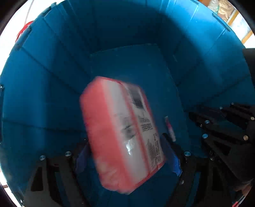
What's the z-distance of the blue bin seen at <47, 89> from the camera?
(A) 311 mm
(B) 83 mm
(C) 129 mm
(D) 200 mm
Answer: (C)
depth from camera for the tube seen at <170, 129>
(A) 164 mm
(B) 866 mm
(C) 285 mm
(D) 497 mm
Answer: (C)
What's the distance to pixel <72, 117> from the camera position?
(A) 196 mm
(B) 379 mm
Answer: (A)
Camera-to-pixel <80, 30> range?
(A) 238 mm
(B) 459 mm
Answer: (A)
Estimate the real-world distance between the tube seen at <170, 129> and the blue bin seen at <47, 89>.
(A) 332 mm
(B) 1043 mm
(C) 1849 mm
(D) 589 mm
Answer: (A)
